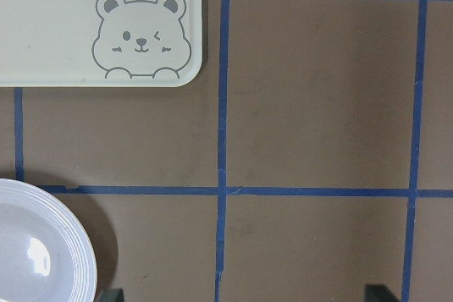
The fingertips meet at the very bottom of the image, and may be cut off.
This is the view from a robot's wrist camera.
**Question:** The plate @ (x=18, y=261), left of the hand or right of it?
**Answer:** left

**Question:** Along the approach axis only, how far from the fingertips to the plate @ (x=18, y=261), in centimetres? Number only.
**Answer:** 31.0

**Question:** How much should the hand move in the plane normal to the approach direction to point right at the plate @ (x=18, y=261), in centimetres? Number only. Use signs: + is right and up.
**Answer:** [-25.1, -10.9]

